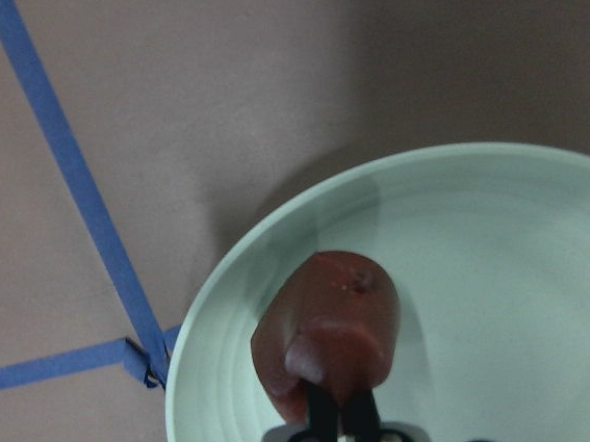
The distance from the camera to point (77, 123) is 6.4 inches.
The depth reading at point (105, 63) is 6.2 inches.
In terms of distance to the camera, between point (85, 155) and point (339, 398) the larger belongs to point (85, 155).
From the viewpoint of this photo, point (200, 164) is 6.5 inches away.
